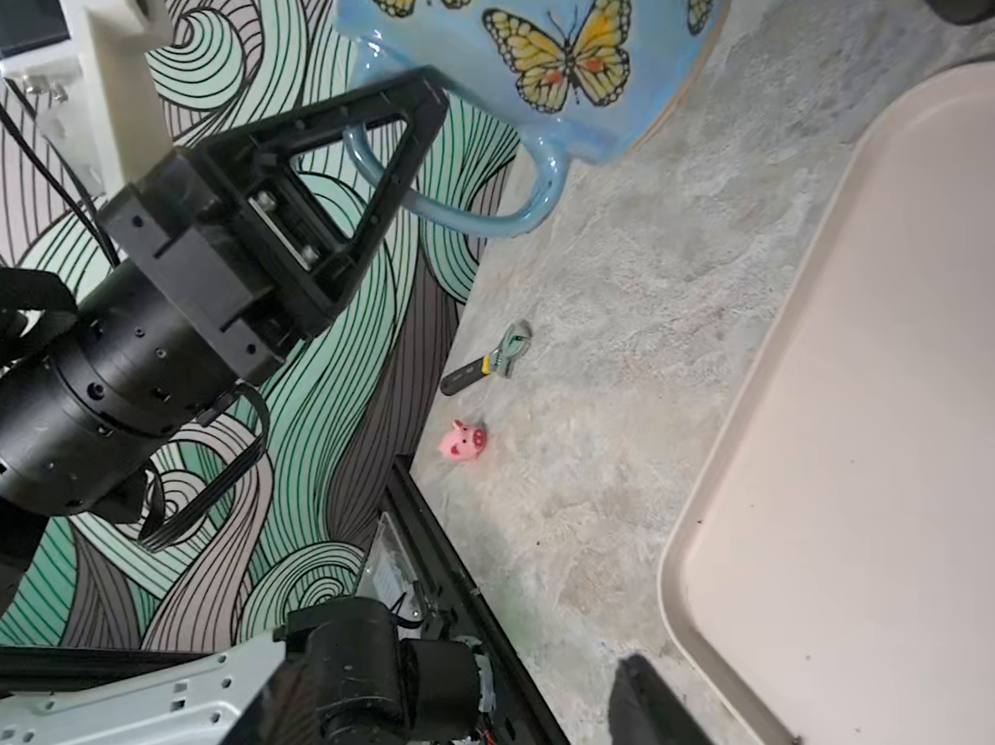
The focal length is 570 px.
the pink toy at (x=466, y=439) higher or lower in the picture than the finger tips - higher
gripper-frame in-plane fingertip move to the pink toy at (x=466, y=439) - 1.1 centimetres to the right / 19.8 centimetres down
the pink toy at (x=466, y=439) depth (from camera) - 51.6 centimetres
